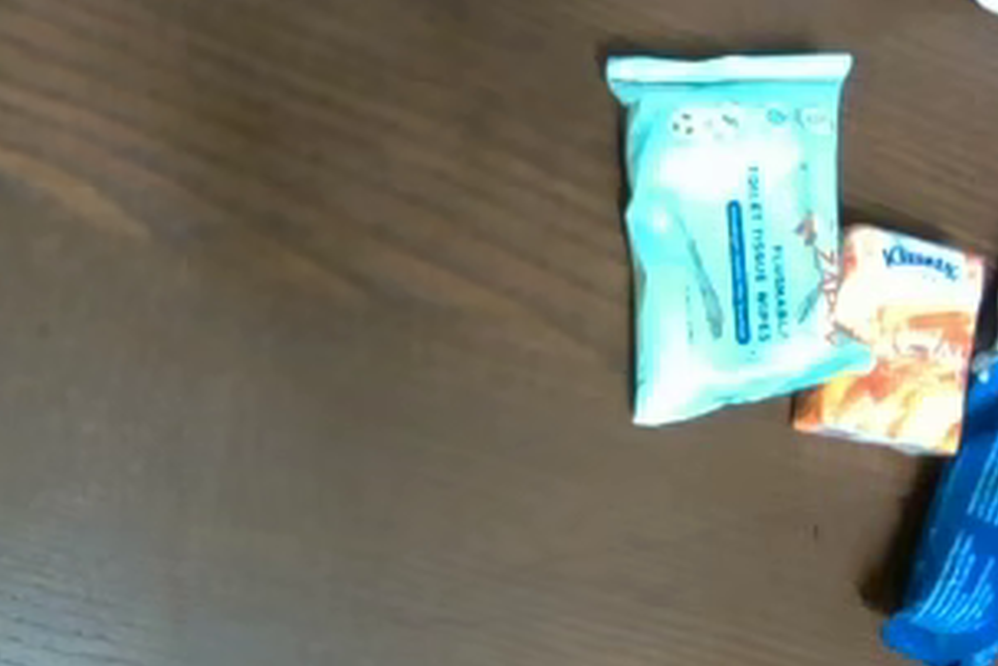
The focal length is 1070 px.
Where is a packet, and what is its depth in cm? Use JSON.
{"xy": [730, 149], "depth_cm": 36.8}
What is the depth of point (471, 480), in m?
0.367
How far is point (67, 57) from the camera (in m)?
0.346
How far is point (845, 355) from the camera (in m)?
0.370
